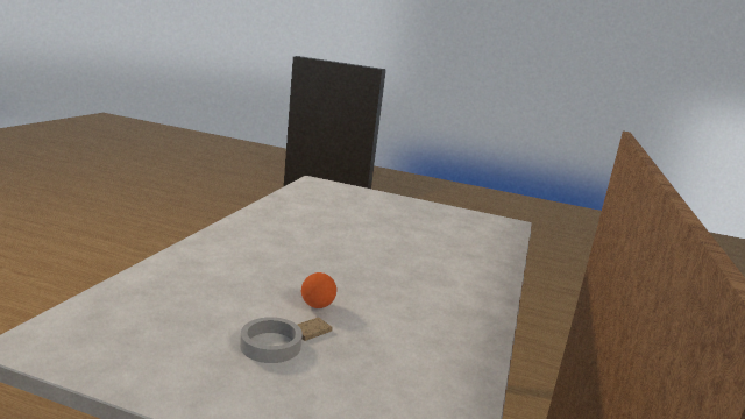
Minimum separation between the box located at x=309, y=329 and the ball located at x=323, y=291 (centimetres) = 2.7
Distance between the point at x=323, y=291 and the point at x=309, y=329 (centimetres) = 8.2
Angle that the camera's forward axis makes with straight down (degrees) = 71
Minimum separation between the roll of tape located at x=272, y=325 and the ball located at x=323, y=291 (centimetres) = 7.7
